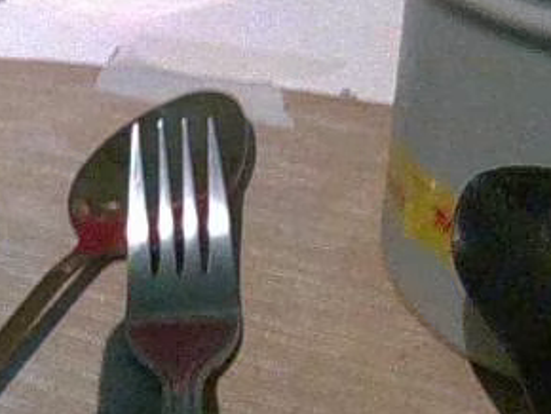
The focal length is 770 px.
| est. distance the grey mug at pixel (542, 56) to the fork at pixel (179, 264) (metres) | 0.093 |
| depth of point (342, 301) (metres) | 0.173 |
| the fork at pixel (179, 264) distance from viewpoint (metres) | 0.174 |
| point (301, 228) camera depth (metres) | 0.190 |
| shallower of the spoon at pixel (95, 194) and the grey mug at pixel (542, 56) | grey mug |
